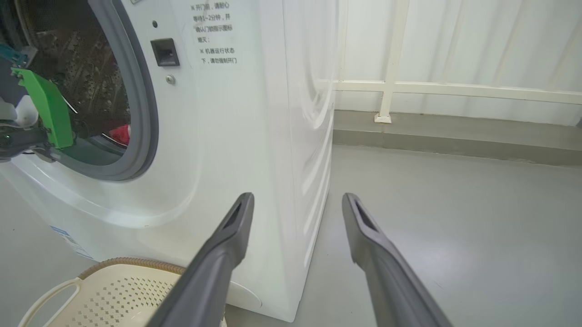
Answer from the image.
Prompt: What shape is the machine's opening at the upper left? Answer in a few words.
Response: Round

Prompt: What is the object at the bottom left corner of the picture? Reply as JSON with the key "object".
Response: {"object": "laundry basket"}

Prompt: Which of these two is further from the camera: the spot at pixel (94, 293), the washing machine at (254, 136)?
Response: the spot at pixel (94, 293)

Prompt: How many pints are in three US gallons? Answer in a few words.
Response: 24 pints

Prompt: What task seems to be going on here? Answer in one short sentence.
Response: A robot seems to be loading or unloading laundry.

